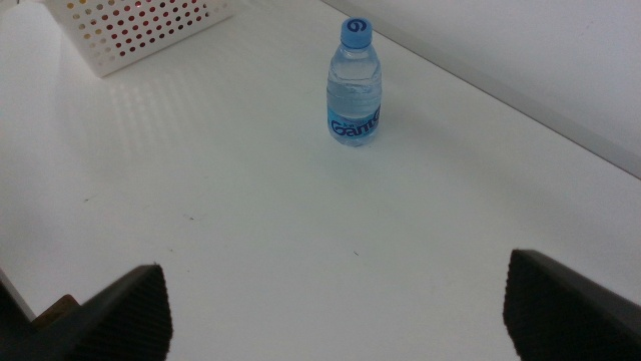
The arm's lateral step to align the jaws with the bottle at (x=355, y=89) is 1.3 in right.
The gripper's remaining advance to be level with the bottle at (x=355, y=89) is 16.1 in.
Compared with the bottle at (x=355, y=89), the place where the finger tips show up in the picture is lower.
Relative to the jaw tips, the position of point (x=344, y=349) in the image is lower.
